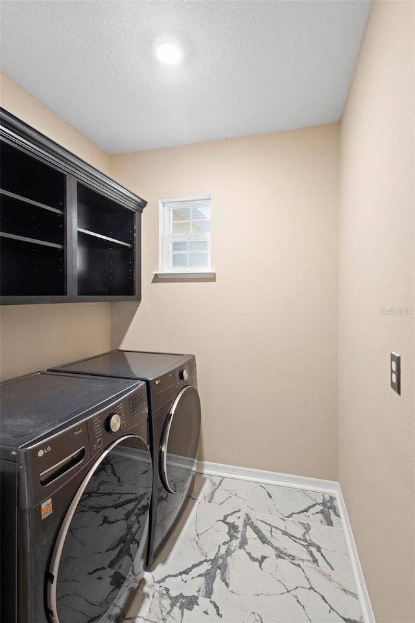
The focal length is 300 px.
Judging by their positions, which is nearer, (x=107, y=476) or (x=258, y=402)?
(x=107, y=476)

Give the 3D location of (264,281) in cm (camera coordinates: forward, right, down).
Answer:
(225, 42, -22)

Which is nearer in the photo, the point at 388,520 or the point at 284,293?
the point at 388,520

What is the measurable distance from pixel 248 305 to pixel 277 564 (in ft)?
5.05

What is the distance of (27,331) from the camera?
5.87ft

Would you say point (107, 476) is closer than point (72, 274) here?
Yes

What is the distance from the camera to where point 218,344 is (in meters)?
2.37

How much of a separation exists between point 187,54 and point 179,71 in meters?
0.12

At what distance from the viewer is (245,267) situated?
7.52 feet

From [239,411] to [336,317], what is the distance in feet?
3.29

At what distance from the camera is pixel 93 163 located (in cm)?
241

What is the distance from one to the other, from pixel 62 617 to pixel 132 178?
2634 mm

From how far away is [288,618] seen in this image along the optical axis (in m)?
1.30

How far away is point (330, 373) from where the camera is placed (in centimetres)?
214

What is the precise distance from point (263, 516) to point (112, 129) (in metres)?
2.84

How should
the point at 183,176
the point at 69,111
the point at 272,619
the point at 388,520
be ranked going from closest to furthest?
the point at 388,520, the point at 272,619, the point at 69,111, the point at 183,176

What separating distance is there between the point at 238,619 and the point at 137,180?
2.83 meters

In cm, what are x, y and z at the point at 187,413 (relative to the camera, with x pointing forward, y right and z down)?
(192, -13, 64)

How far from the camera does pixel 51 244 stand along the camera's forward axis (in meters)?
1.60

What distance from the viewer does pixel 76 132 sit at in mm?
2217

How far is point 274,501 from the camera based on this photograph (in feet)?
6.76

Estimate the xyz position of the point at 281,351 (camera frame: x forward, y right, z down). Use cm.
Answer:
(223, 55, 29)

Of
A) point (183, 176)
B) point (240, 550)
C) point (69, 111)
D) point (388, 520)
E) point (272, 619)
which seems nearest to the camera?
point (388, 520)
